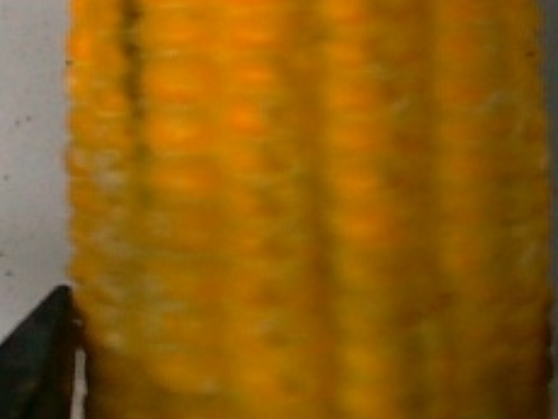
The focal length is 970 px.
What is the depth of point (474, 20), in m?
0.081
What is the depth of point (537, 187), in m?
0.086
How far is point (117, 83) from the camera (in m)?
0.081
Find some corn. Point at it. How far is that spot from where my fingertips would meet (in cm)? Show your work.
Where the fingertips would meet: pixel (298, 311), depth ≈ 10.0 cm
Corn: pixel (309, 185), depth ≈ 7.7 cm
Forward = object depth - fingertip depth = 7.7 - 10.0 = -2.3 cm
Right of the fingertips ≈ -0.1 cm
Down from the fingertips ≈ -1.5 cm
Distance = √(forward² + right² + down²) = √((-2.3)² + (-0.1)² + (-1.5)²) = 2.7 cm
